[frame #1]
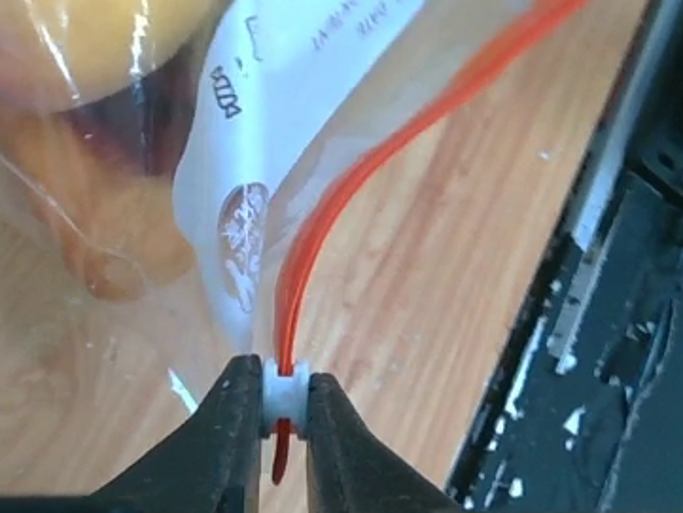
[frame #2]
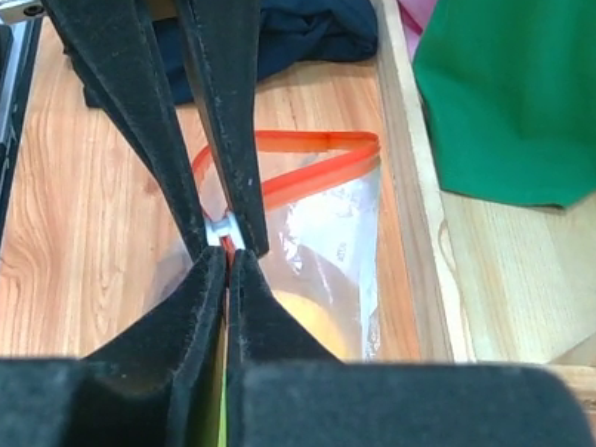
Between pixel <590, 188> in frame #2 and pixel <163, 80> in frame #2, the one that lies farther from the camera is pixel <590, 188> in frame #2.
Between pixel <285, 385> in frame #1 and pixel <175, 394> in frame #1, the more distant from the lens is pixel <175, 394> in frame #1.
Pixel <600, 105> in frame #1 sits 38 centimetres from the camera.
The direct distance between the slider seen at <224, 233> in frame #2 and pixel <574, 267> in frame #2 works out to 44 centimetres.
